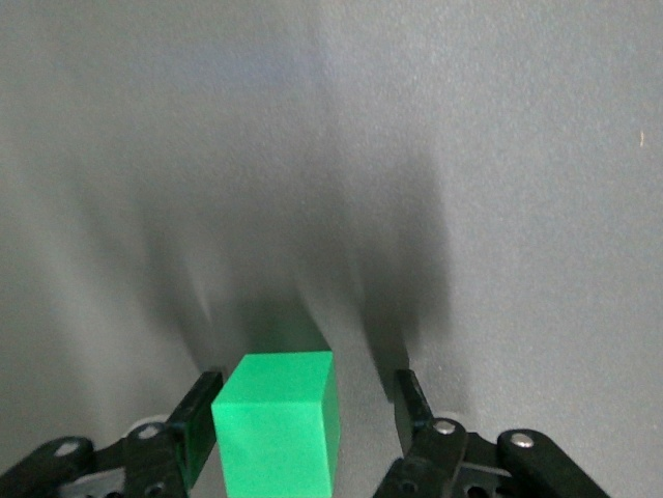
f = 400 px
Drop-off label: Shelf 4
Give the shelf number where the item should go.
Shelf 4
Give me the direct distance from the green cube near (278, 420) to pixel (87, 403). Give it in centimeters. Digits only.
9.5
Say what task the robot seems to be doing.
Picking up or placing a block
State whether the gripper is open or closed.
The gripper is open, with a gap between its fingers.
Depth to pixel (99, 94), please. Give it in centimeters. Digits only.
13.8
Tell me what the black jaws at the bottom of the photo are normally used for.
Gripping and holding objects
